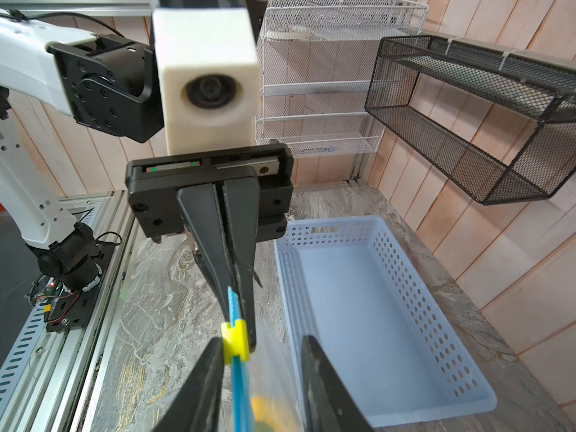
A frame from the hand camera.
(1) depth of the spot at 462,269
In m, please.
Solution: Depth: 0.570 m.
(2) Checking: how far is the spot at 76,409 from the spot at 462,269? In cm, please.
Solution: My estimate is 75.9 cm.
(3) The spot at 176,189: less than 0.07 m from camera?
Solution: no
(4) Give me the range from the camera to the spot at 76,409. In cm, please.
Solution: 34.5 cm from the camera.
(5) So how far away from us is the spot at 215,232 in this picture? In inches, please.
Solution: Close to 4.9 in.
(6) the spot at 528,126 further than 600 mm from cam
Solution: no
